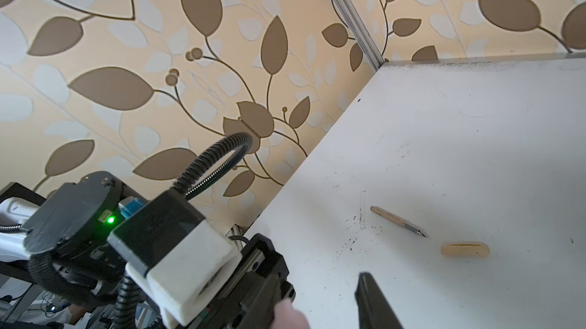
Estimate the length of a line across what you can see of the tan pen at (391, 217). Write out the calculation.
True span ≈ 11.5 cm
Edge pixels: (371, 206), (426, 236)
Apparent span = √((426 − 371)² + (236 − 206)²) = 63 px
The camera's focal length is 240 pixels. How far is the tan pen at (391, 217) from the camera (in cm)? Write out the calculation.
Distance from the camera = focal length × true span ÷ apparent span = 240 × 11.5 ÷ 63 = 43.8 cm
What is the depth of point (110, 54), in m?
0.554
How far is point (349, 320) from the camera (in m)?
0.388
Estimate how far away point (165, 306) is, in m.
0.100
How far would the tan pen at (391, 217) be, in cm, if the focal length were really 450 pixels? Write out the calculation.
Distance from the camera = focal length × true span ÷ apparent span = 450 × 11.5 ÷ 63 = 82.1 cm
